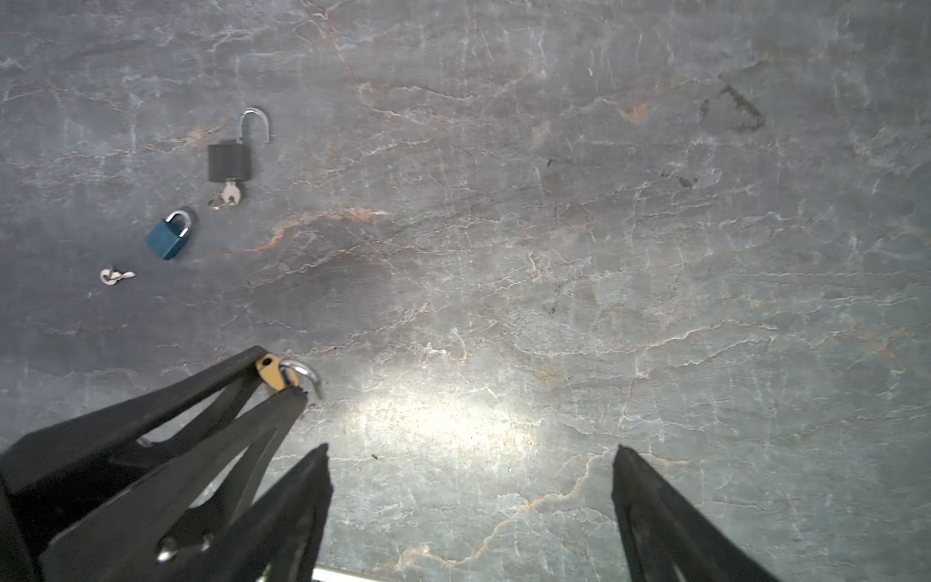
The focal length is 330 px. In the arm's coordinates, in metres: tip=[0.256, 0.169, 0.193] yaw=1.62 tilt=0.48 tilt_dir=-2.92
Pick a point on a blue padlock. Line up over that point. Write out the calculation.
Blue padlock: pixel (166, 239)
Going straight down, the gripper lands at: (486, 345)
Offset right in the picture ~ -0.281 m
Offset up in the picture ~ 0.086 m
Picture right, in the arm's axes = (cos(yaw), sin(yaw)) = (cos(1.62), sin(1.62)) = (-0.049, 0.999)
Picture up, in the arm's axes = (-sin(yaw), cos(yaw)) = (-0.999, -0.049)
Move = offset right * picture right + offset up * picture up = -0.281 * (-0.049, 0.999) + 0.086 * (-0.999, -0.049) = (-0.072, -0.285) m
Goal = tip + move = (0.256, 0.169) + (-0.072, -0.285) = (0.184, -0.116) m
Distance to move = sqrt((-0.072)**2 + (-0.285)**2) = 0.294 m
Lined up before the move (within 0.02 m)? 0.294 >= 0.02, so no
